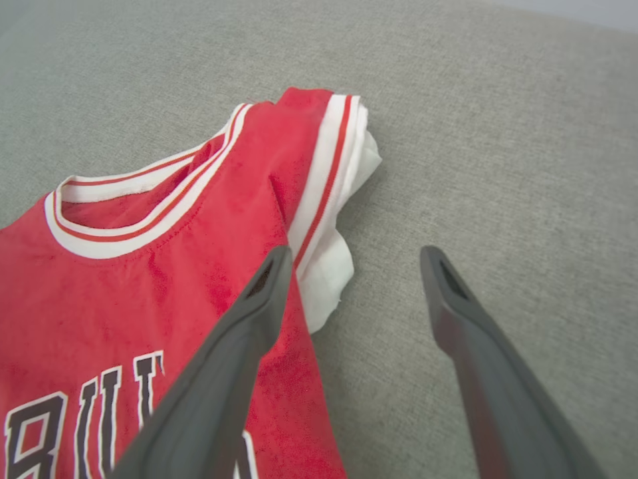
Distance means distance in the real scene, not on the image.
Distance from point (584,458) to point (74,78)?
42.0 cm.

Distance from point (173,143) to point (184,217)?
8.5 cm.

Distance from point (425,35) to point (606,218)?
17.9 cm.

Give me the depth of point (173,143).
24.0 cm.

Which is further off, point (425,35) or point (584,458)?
Point (425,35).

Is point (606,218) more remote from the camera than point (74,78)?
Nope.

